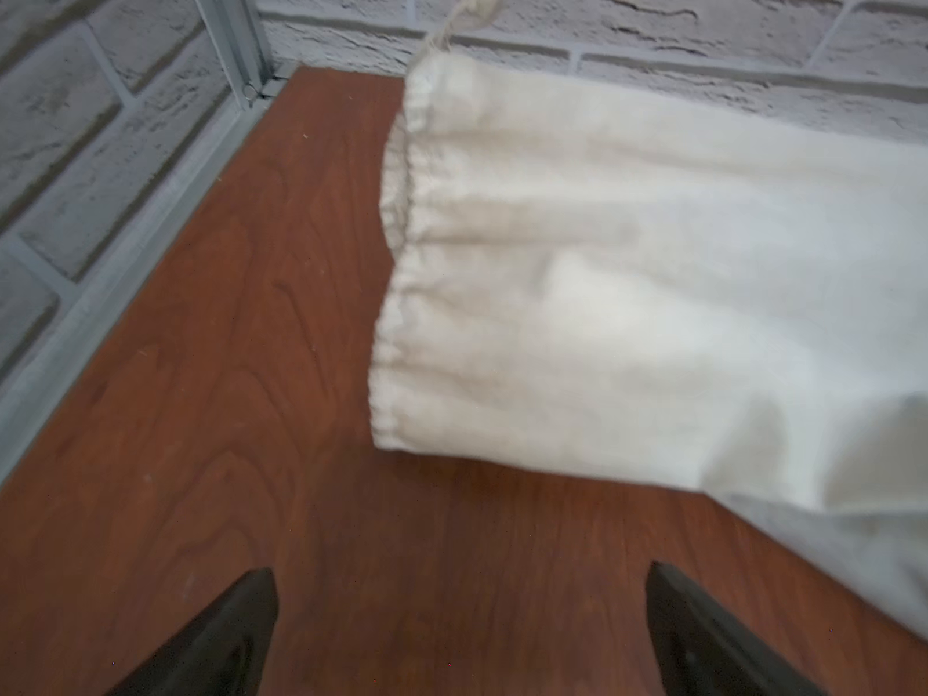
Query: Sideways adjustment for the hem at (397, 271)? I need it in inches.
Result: 1.1 inches left.
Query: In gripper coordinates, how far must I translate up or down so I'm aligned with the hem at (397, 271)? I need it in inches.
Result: 1.8 inches up.
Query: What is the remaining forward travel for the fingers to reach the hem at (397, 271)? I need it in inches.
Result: 3.7 inches.
